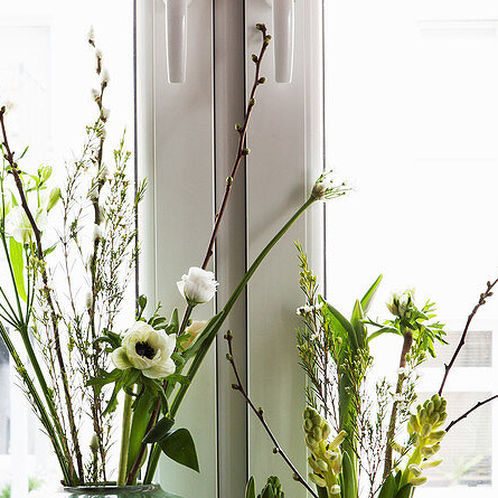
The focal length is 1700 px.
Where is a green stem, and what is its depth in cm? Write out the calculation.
Position in the image: (216, 328)
Edges: (144, 480), (311, 195)
Apparent span = sqrt((311 - 144)^2 + (480 - 195)^2) = 330 px
Real span: about 32.9 cm
Distance = focal length * real span / apparent span = 1700 * 32.9 / 330 = 169.5 cm
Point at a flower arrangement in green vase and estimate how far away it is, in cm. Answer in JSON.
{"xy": [86, 407], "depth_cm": 171.5}
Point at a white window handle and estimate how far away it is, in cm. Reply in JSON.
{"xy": [281, 2], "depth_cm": 172.8}
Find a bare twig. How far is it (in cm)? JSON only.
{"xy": [20, 184], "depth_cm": 163.8}
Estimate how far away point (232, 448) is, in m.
1.776
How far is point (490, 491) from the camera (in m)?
1.809
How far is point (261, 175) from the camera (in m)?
1.763
